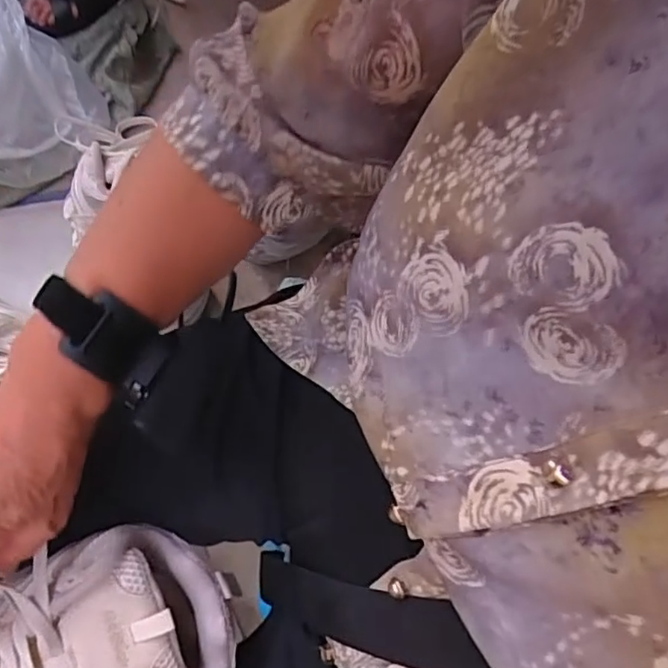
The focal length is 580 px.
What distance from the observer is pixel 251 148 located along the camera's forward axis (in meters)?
0.26

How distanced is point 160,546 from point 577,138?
30.7 centimetres

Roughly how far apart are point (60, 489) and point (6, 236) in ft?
2.38

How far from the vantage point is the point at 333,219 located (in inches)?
11.94

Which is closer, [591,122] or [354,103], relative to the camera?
[591,122]

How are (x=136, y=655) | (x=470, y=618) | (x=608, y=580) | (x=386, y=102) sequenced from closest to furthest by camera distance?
(x=608, y=580) < (x=470, y=618) < (x=386, y=102) < (x=136, y=655)

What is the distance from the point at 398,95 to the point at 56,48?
2.948 ft

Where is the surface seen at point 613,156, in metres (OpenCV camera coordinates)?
(0.079, -0.052, 0.181)

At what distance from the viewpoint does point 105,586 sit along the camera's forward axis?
0.30 m

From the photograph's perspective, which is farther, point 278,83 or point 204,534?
point 204,534

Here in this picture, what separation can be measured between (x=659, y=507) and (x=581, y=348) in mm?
50

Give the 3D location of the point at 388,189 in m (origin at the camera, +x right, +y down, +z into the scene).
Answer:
(0.021, -0.061, 0.248)

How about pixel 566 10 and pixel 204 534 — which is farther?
pixel 204 534

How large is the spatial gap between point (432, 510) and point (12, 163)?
842 mm

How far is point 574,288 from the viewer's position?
18.7 centimetres

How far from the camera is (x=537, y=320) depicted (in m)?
0.20

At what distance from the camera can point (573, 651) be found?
19.5cm

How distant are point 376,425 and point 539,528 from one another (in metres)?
0.07

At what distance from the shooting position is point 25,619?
0.943 feet

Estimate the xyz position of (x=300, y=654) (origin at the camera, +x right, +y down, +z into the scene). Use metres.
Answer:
(-0.022, 0.190, 0.349)

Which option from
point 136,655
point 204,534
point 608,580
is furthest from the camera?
point 204,534

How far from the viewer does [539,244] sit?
0.629 feet

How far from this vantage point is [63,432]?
0.26m
